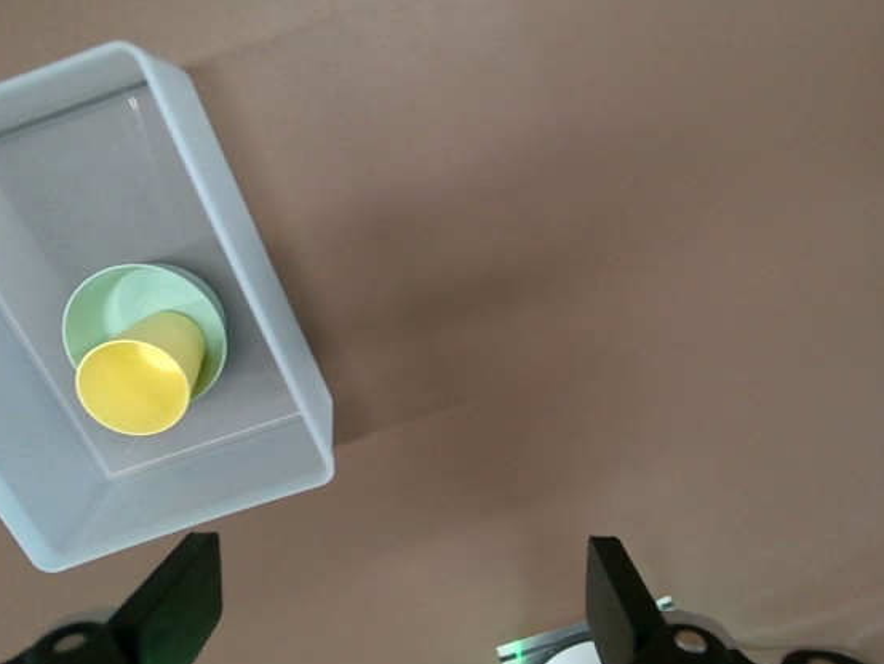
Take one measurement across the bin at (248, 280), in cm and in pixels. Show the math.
Real span ≈ 32.5 cm
Edge pixels: (11, 81), (175, 532)
Span in the image = √((175 − 11)² + (532 − 81)²) = 480 px
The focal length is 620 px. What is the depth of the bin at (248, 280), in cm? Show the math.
Depth = focal length × real span / span in the image = 620 × 32.5 / 480 = 42.0 cm
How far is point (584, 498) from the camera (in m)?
0.61
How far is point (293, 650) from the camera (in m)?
0.65
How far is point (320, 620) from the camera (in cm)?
63.6
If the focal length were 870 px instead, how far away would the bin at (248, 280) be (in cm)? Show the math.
Depth = focal length × real span / span in the image = 870 × 32.5 / 480 = 58.9 cm
